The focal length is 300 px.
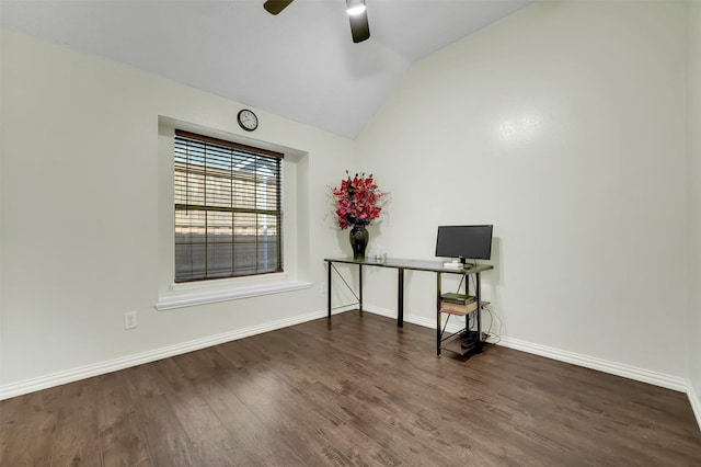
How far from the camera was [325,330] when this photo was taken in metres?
3.20

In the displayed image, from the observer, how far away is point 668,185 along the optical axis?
1.99 meters

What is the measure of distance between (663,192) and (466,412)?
1991 mm

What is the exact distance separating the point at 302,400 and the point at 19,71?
2855 mm

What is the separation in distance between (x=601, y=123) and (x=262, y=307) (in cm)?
342

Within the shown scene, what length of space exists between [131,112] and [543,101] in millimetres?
3423

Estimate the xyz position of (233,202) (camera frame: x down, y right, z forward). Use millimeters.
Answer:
(-347, -1297, 3281)

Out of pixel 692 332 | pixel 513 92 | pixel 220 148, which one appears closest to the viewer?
pixel 692 332

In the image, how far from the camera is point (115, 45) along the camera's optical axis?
2221mm

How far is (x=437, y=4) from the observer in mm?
2645

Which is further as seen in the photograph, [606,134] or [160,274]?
[160,274]

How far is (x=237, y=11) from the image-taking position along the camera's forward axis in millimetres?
2373

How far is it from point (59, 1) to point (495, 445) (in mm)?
3677

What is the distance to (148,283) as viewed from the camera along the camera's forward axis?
8.09ft

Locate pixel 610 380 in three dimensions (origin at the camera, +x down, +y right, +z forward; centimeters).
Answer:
(104, 183, 207)

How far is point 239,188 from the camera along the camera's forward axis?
333 centimetres

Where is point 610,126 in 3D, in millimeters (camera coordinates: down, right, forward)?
(-798, 1945, 2207)

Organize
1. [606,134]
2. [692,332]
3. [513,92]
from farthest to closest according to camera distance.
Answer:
[513,92] → [606,134] → [692,332]

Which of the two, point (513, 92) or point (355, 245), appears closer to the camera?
point (513, 92)

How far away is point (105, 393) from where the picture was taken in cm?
195

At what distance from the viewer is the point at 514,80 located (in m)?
2.70

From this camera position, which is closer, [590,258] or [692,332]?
[692,332]

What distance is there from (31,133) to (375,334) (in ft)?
10.3
